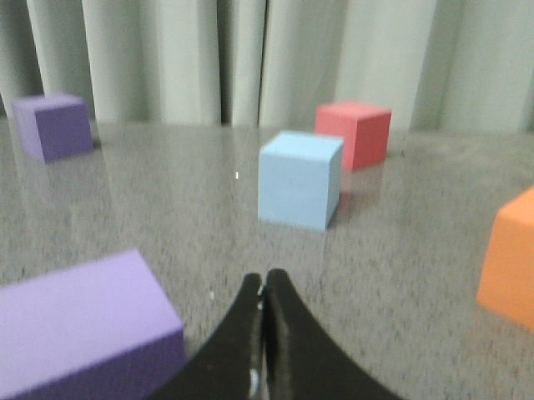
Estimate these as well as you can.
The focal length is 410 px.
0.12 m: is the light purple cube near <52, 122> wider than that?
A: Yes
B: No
B
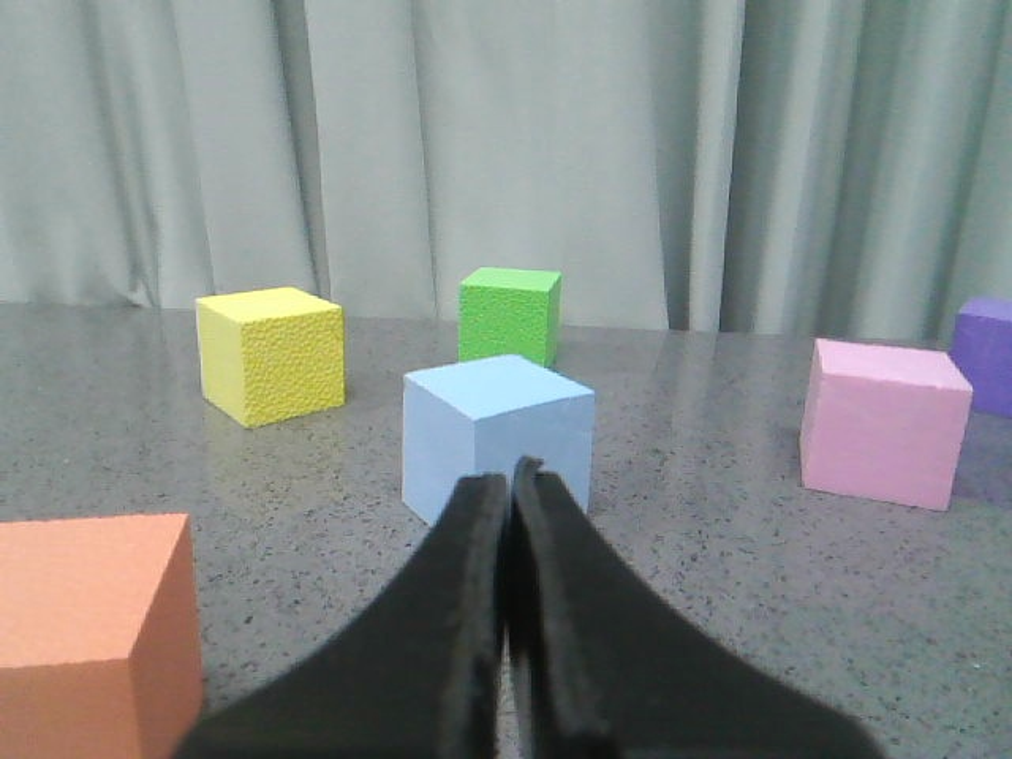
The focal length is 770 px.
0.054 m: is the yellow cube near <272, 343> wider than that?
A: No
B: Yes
B
